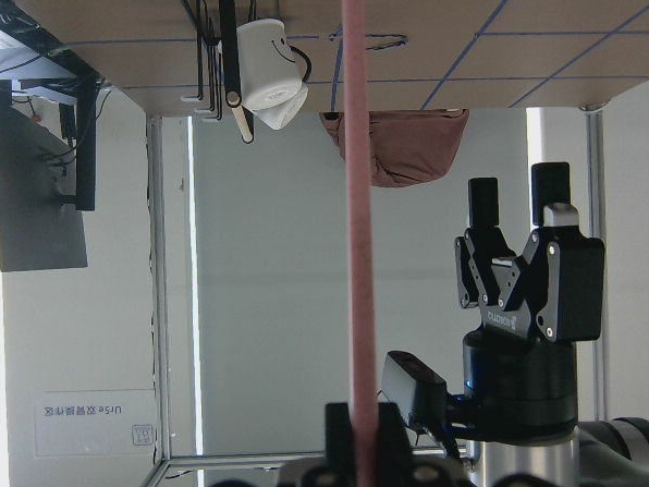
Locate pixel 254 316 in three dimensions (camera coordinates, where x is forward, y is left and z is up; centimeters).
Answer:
(256.7, 35.8, -37.2)

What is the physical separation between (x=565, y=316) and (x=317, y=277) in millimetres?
2279

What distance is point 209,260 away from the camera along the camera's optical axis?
2.573 metres

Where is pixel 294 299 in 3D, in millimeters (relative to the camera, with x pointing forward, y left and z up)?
(2561, 152, -283)

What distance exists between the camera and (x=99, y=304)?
2.470 metres

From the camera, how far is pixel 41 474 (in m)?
2.461

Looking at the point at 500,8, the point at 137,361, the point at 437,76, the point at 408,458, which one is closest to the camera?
the point at 408,458

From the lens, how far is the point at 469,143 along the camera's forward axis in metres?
2.524

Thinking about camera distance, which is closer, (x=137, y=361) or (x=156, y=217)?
(x=156, y=217)

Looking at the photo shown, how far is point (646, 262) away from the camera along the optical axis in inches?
98.48

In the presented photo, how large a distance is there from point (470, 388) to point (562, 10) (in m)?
0.704

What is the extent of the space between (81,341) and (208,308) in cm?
62.7

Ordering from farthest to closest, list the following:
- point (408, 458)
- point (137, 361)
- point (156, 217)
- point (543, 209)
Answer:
1. point (137, 361)
2. point (156, 217)
3. point (543, 209)
4. point (408, 458)

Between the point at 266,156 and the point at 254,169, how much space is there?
90 mm

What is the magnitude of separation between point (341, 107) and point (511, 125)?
1540 mm

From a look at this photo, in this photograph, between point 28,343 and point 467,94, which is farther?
point 28,343

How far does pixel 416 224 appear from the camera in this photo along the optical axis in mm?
2536

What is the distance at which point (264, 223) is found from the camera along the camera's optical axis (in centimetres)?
256.8

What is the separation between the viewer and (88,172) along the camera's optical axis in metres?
1.138

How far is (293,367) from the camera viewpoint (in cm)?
255.8

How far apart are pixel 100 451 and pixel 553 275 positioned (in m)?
2.670

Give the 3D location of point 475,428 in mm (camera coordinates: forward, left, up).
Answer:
(328, -99, -121)

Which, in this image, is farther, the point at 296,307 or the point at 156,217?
the point at 296,307
